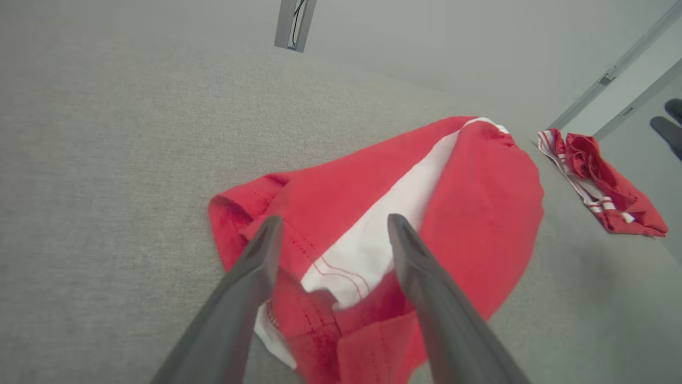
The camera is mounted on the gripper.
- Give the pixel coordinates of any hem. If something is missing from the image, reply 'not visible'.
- column 319, row 277
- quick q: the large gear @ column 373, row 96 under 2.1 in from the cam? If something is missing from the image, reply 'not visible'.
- not visible
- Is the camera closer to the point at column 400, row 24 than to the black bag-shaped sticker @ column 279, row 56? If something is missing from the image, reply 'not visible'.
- not visible
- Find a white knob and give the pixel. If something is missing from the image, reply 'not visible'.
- not visible
